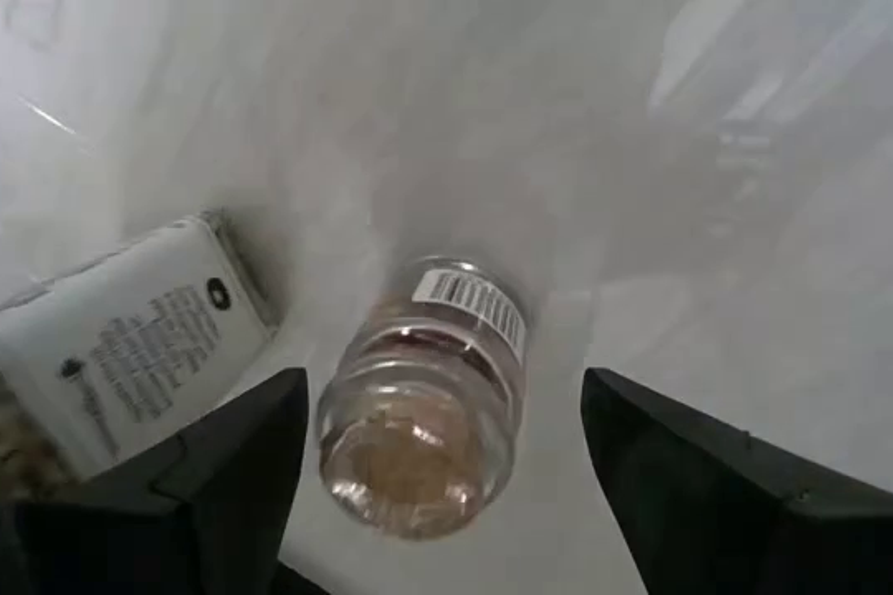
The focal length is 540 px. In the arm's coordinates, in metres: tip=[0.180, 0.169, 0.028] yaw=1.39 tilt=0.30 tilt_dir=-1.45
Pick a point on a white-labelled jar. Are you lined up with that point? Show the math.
White-labelled jar: pixel (86, 372)
Going straight down, the gripper lands at: (451, 395)
Error right in the image ≈ -0.067 m
Error up in the image ≈ 0.008 m
Image right, in the arm's axes = (cos(yaw), sin(yaw)) = (cos(1.39), sin(1.39)) = (0.180, 0.984)
Image up, in the arm's axes = (-sin(yaw), cos(yaw)) = (-0.984, 0.180)
Move = error right × image right + error up × image up = -0.067 × (0.180, 0.984) + 0.008 × (-0.984, 0.180) = (-0.020, -0.064) m
New position = tip + move = (0.180, 0.169) + (-0.020, -0.064) = (0.160, 0.105) m
Length of the move = √((-0.020)² + (-0.064)²) = 0.067 m
Lined up (within 0.02 m)? 0.067 ≥ 0.02, so no
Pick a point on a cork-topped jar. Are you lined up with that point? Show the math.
Cork-topped jar: pixel (424, 397)
Going straight down, the gripper lands at: (451, 395)
Error right in the image ≈ -0.002 m
Error up in the image ≈ 0.009 m
Image right, in the arm's axes = (cos(yaw), sin(yaw)) = (cos(1.39), sin(1.39)) = (0.180, 0.984)
Image up, in the arm's axes = (-sin(yaw), cos(yaw)) = (-0.984, 0.180)
Move = error right × image right + error up × image up = -0.002 × (0.180, 0.984) + 0.009 × (-0.984, 0.180) = (-0.009, 0.000) m
New position = tip + move = (0.180, 0.169) + (-0.009, 0.000) = (0.171, 0.169) m
Length of the move = √((-0.009)² + 0.000²) = 0.009 m
Lined up (within 0.02 m)? 0.009 < 0.02, so yes
